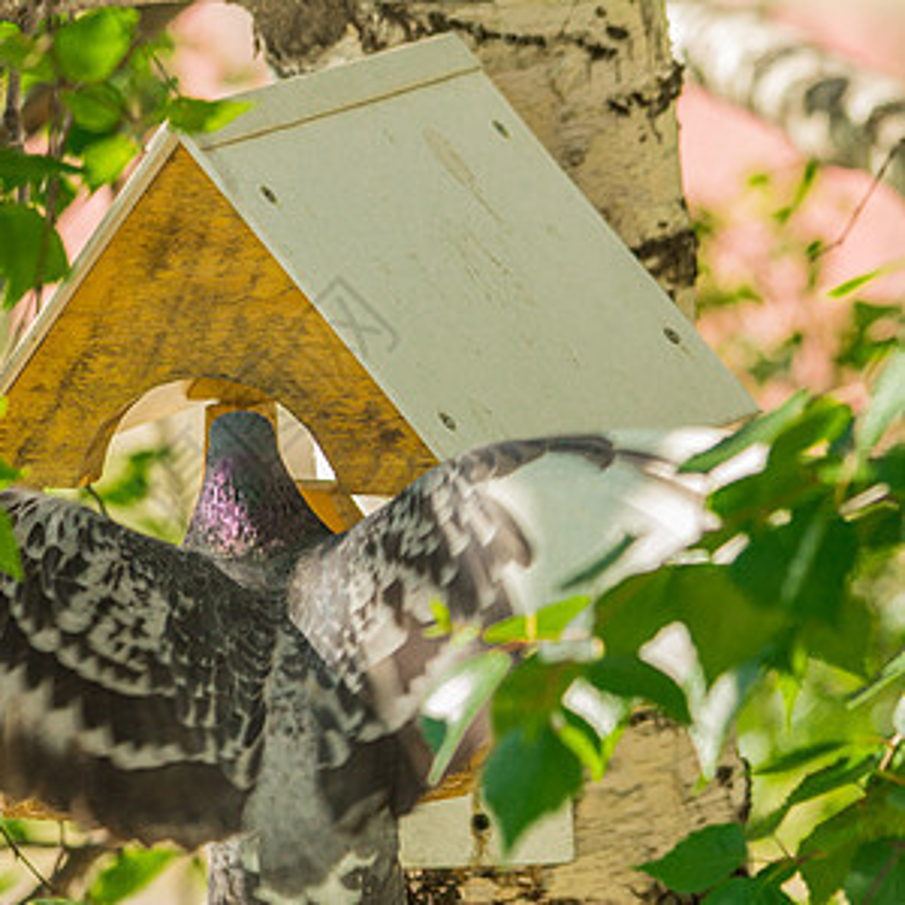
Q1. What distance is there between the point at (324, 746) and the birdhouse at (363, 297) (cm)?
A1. Taking depth into account, the point at (324, 746) and the birdhouse at (363, 297) are 18.3 centimeters apart.

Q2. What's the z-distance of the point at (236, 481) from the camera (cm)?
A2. The camera is separated from the point at (236, 481) by 120.4 centimeters.

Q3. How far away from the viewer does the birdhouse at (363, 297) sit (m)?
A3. In camera coordinates, the birdhouse at (363, 297) has a depth of 1.063 meters.

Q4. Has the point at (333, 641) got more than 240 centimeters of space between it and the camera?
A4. no

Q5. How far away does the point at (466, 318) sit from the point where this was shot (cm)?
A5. Measured from the camera, the point at (466, 318) is 108.2 centimeters away.

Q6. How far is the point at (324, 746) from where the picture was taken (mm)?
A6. Measured from the camera, the point at (324, 746) is 1030 millimeters away.

